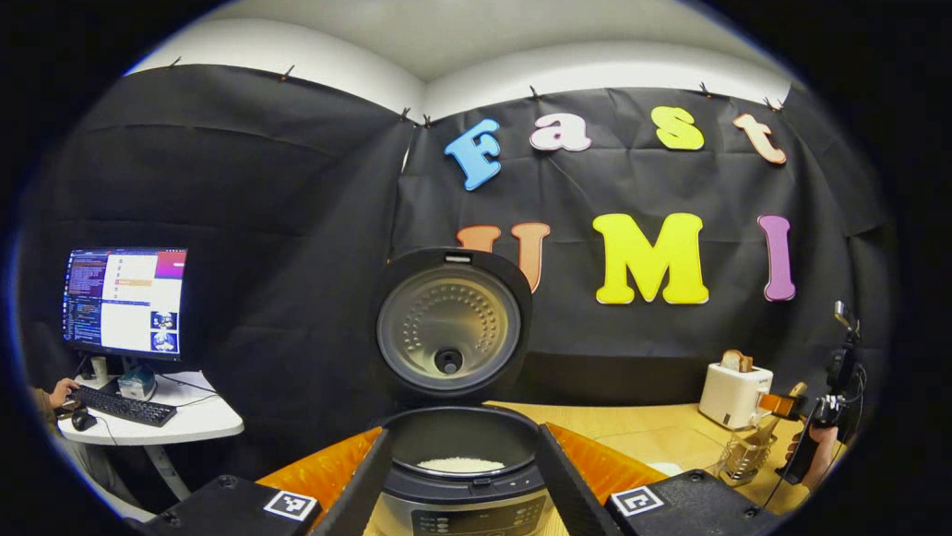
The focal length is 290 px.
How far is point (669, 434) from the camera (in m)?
0.48
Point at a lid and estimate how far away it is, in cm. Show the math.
Position in the image: (450, 315)
Edge pixels: (373, 326), (528, 326)
Size in the image = 528 − 373 = 155 px
Real size ≈ 19.4 cm
Depth = focal length × real size / size in the image = 290 × 19.4 / 155 = 36.3 cm
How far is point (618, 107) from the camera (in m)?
0.68
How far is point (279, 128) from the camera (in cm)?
65.0
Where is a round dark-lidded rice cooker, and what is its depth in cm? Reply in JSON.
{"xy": [462, 500], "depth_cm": 17.2}
